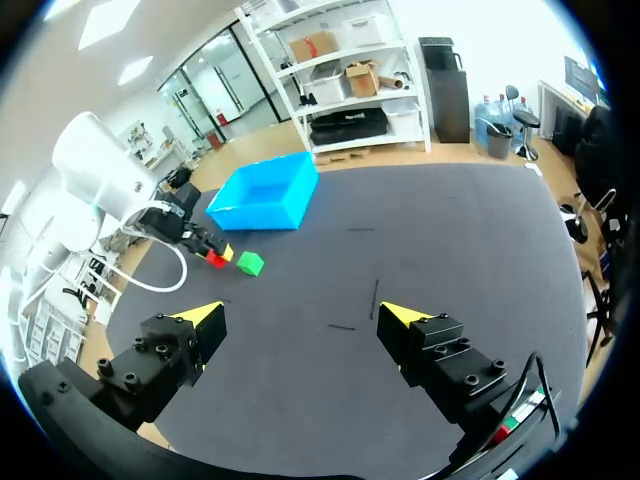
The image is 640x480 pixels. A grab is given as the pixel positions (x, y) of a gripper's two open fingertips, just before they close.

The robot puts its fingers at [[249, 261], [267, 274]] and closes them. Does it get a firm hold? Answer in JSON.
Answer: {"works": false, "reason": "finger_hits_object"}

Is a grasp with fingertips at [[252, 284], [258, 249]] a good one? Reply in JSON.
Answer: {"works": true}

